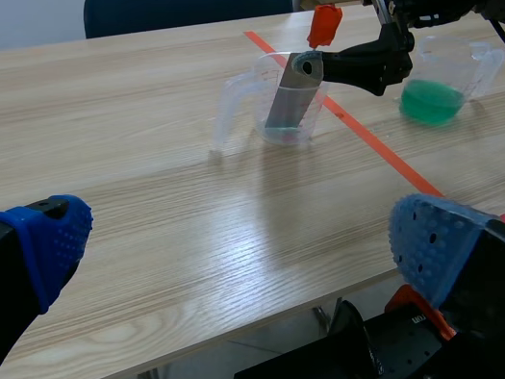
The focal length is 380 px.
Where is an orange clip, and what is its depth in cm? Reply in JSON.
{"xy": [326, 18], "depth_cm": 30.5}
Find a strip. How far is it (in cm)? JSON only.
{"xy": [422, 185], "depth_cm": 42.1}
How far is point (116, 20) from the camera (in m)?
0.70
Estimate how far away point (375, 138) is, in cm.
48.0
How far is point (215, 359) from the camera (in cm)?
99.5
